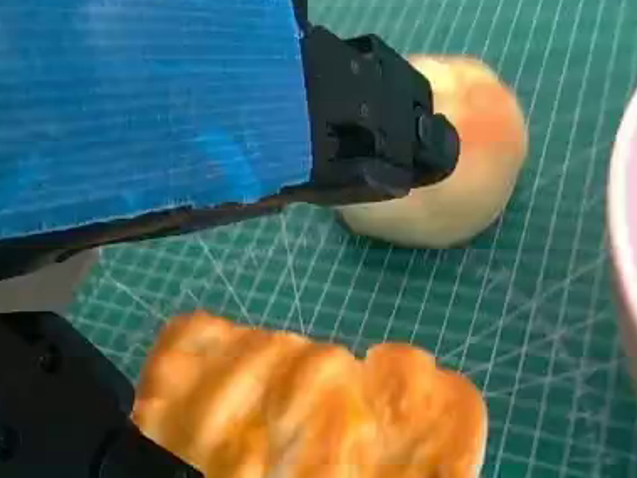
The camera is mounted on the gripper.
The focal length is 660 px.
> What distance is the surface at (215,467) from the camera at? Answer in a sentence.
Along the camera's viewing axis, the surface at (215,467) is 17.9 centimetres out.
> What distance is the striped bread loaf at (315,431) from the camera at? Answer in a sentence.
Along the camera's viewing axis, the striped bread loaf at (315,431) is 17.5 centimetres out.
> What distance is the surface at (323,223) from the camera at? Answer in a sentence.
Along the camera's viewing axis, the surface at (323,223) is 27.6 centimetres out.
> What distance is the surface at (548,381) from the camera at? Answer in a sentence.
Along the camera's viewing axis, the surface at (548,381) is 21.5 centimetres out.
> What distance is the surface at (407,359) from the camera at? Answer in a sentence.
Along the camera's viewing axis, the surface at (407,359) is 18.7 centimetres out.
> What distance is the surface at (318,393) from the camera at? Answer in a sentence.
Along the camera's viewing axis, the surface at (318,393) is 18.1 centimetres out.
